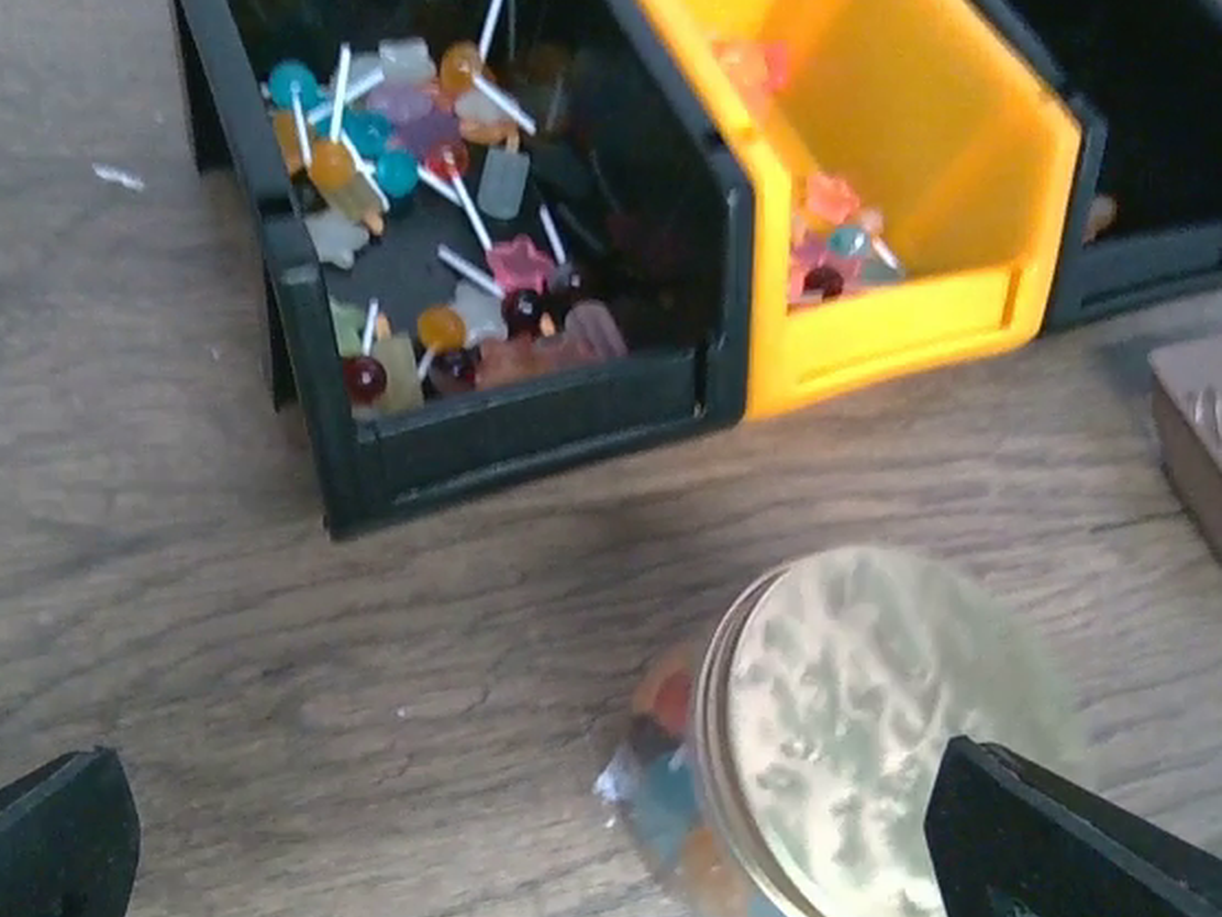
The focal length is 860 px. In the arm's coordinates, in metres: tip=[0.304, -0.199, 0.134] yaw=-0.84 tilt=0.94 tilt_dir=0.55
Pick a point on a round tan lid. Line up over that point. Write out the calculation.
Round tan lid: at (873, 656)
Spot straight below the gripper: (411, 874)
Gap right in the picture ~ 0.086 m
Gap up in the picture ~ 0.037 m
Picture right, in the arm's axes = (cos(yaw), sin(yaw)) = (cos(-0.84), sin(-0.84)) = (0.667, -0.745)
Picture up, in the arm's axes = (-sin(yaw), cos(yaw)) = (0.745, 0.667)
Move = gap right * picture right + gap up * picture up = 0.086 * (0.667, -0.745) + 0.037 * (0.745, 0.667) = (0.085, -0.039) m
Goal = tip + move = (0.304, -0.199) + (0.085, -0.039) = (0.389, -0.238) m
Length of the move = sqrt(0.085**2 + (-0.039)**2) = 0.094 m
Lined up before moving (within 0.02 m)? 0.094 >= 0.02, so no
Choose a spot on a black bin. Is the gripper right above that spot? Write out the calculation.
Black bin: at (251, 7)
Spot straight below the gripper: (411, 874)
Gap right in the picture ~ -0.067 m
Gap up in the picture ~ 0.239 m
Picture right, in the arm's axes = (cos(yaw), sin(yaw)) = (cos(-0.84), sin(-0.84)) = (0.667, -0.745)
Picture up, in the arm's axes = (-sin(yaw), cos(yaw)) = (0.745, 0.667)
Move = gap right * picture right + gap up * picture up = -0.067 * (0.667, -0.745) + 0.239 * (0.745, 0.667) = (0.133, 0.209) m
Goal = tip + move = (0.304, -0.199) + (0.133, 0.209) = (0.437, 0.010) m
Length of the move = sqrt(0.133**2 + 0.209**2) = 0.248 m
Lined up (within 0.02 m)? 0.248 >= 0.02, so no
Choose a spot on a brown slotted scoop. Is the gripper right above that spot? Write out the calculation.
Brown slotted scoop: at (1185, 368)
Spot straight below the gripper: (411, 874)
Gap right in the picture ~ 0.271 m
Gap up in the picture ~ 0.168 m
Picture right, in the arm's axes = (cos(yaw), sin(yaw)) = (cos(-0.84), sin(-0.84)) = (0.667, -0.745)
Picture up, in the arm's axes = (-sin(yaw), cos(yaw)) = (0.745, 0.667)
Move = gap right * picture right + gap up * picture up = 0.271 * (0.667, -0.745) + 0.168 * (0.745, 0.667) = (0.306, -0.090) m
Goal = tip + move = (0.304, -0.199) + (0.306, -0.090) = (0.610, -0.289) m
Length of the move = sqrt(0.306**2 + (-0.090)**2) = 0.319 m
Lined up (within 0.02 m)? 0.319 >= 0.02, so no
